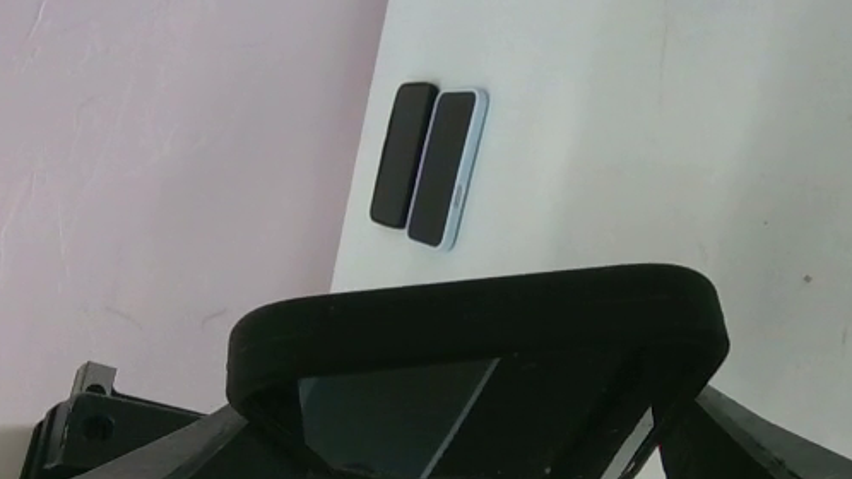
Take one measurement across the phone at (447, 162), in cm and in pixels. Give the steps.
Actual span ≈ 14.6 cm
Edge pixels: (428, 244), (465, 89)
Apparent span = sqrt((465 - 428)^2 + (244 - 89)^2) = 159 px
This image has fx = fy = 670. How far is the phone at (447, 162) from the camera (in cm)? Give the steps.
Distance from the camera = focal length * actual span / apparent span = 670 * 14.6 / 159 = 61.5 cm
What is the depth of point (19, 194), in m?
0.656
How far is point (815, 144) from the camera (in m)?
0.358
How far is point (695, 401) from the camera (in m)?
0.118
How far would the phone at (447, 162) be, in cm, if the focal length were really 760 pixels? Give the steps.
Distance from the camera = focal length * actual span / apparent span = 760 * 14.6 / 159 = 69.8 cm
